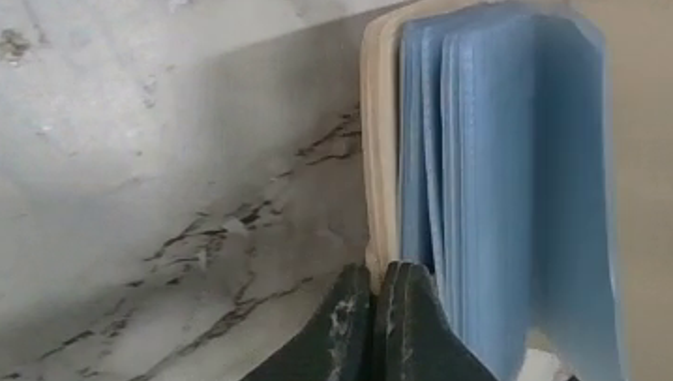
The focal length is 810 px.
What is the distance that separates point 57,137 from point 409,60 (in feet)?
0.21

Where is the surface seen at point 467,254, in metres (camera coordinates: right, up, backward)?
(0.025, -0.012, -0.155)

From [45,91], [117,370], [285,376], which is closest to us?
[285,376]

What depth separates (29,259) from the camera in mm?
153

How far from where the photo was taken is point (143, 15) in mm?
155

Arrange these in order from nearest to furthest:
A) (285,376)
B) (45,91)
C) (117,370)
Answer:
1. (285,376)
2. (45,91)
3. (117,370)

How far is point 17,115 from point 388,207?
0.07m

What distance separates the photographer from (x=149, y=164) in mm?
163

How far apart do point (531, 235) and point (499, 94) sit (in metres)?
0.04

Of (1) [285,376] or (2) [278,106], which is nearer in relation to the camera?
(1) [285,376]

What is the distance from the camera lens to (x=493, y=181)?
0.16m

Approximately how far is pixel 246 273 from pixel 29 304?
45 millimetres

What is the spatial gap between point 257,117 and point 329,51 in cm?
2.2

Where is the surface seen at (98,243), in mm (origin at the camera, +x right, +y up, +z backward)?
(-45, -10, -160)

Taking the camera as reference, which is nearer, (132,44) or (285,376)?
(285,376)

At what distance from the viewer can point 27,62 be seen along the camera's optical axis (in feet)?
0.48

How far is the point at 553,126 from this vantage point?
0.17m

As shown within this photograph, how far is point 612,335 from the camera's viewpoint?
0.16 meters

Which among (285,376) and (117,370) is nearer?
(285,376)

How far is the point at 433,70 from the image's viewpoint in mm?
147

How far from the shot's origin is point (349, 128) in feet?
0.62

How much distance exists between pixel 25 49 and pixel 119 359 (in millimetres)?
63

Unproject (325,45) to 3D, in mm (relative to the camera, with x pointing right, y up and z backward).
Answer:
(-2, 32, -180)
